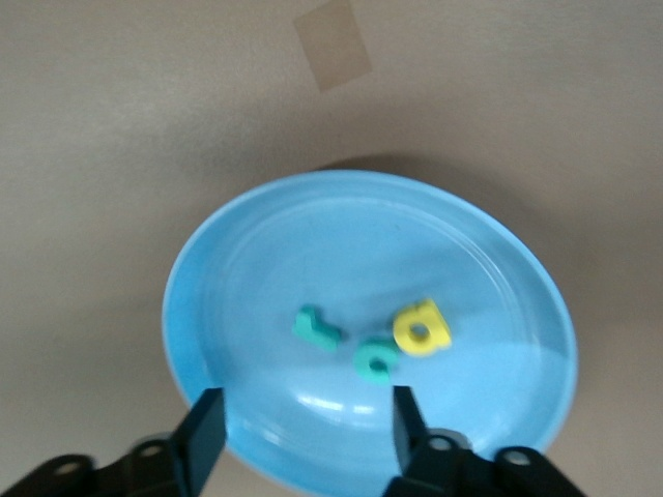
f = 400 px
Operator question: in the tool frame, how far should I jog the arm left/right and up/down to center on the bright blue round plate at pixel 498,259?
8.1 centimetres right, then 5.9 centimetres up
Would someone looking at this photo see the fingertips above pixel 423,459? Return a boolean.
true
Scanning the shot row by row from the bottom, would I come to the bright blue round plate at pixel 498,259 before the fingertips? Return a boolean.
false
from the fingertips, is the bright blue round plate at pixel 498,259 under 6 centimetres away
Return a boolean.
false
